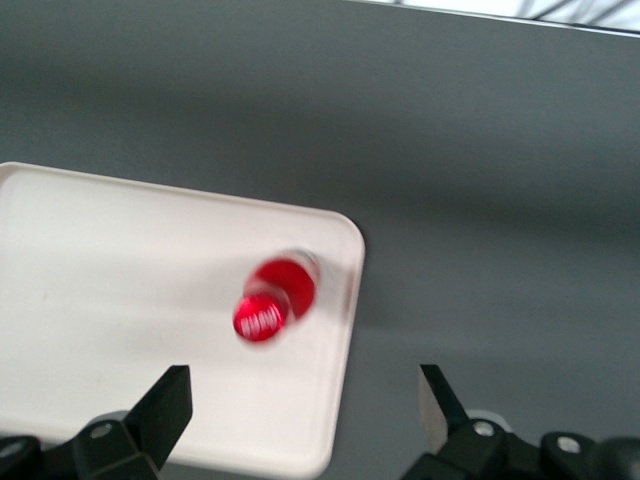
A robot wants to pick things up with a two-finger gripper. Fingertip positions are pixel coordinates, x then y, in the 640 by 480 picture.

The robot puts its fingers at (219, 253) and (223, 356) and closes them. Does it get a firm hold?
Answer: No

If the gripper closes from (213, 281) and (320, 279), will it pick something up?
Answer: No

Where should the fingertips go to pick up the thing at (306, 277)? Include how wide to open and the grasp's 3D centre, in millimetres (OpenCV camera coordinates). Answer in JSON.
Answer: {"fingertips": [[225, 276], [321, 322]], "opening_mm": 80, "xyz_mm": [-38, 44, 290]}

